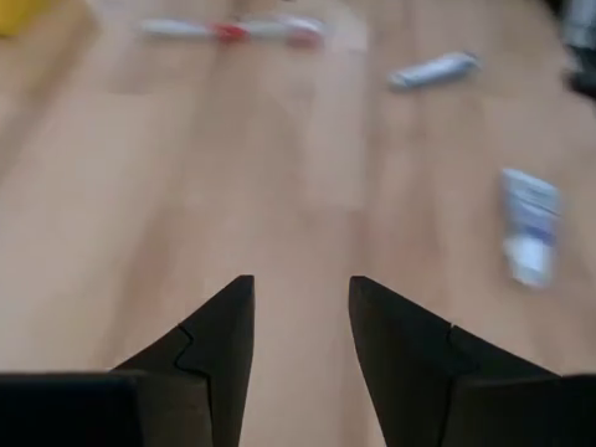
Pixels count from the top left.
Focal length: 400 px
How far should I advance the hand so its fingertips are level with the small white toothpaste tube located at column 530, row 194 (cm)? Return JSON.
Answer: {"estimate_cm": 16.5}
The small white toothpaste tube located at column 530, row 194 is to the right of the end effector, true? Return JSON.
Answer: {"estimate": true}
